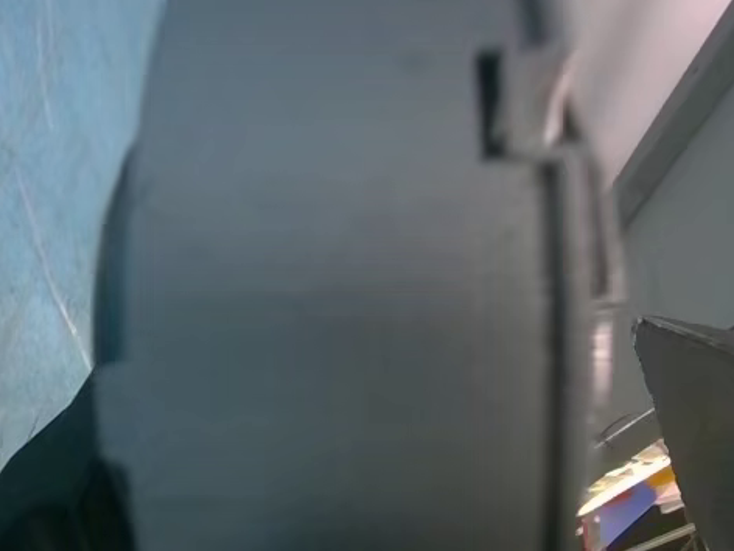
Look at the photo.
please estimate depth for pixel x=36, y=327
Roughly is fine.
20 centimetres
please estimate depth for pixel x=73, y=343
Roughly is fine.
23 centimetres
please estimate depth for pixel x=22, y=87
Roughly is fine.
18 centimetres
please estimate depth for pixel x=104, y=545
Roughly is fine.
6 centimetres
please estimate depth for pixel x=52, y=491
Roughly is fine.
6 centimetres
